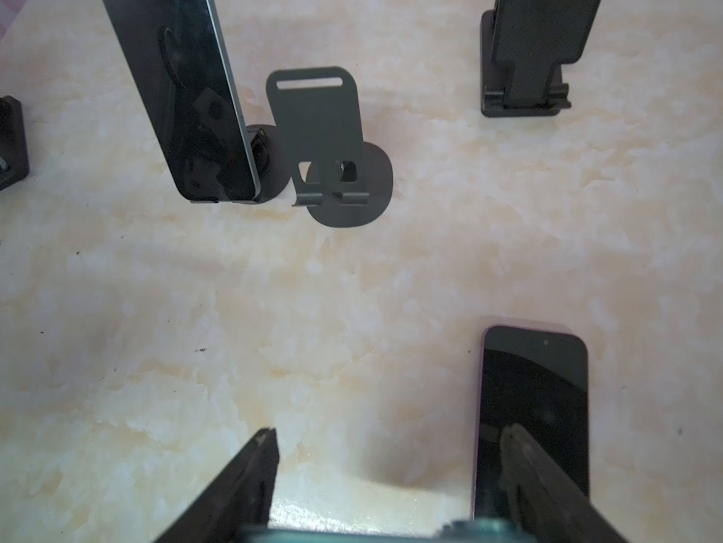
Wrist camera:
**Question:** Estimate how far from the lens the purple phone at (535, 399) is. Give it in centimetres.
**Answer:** It's roughly 19.7 cm from the lens.

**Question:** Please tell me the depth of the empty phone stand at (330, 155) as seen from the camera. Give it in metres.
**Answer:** The depth is 0.208 m.

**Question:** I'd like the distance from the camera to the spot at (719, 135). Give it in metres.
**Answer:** Roughly 0.226 m.

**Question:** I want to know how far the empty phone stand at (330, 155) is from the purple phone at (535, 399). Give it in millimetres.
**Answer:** roughly 208 mm

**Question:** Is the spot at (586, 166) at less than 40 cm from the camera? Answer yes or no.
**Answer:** yes

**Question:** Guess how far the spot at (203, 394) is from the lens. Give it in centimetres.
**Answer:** That's 25.6 cm.

